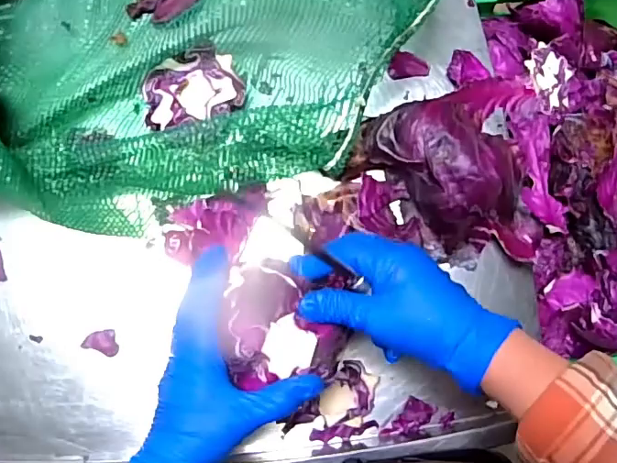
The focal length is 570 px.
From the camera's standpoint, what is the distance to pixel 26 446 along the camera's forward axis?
46.7 centimetres

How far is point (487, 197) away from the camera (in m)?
0.464

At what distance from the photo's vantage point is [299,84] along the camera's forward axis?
1.686 ft

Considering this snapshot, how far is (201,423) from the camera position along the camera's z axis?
0.350m

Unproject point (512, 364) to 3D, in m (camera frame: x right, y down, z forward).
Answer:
(0.126, 0.081, 0.325)

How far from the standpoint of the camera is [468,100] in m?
0.510

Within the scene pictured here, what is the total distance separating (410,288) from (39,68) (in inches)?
16.19

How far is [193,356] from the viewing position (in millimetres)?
373

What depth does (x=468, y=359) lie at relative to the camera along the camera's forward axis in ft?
1.095

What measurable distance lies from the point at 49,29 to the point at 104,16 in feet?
0.195

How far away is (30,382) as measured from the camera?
473 mm

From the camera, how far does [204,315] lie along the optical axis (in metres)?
0.386

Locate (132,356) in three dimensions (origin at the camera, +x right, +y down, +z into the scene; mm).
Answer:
(-160, 113, 487)

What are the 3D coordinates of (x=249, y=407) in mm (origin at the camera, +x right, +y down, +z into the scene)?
(-38, 114, 353)
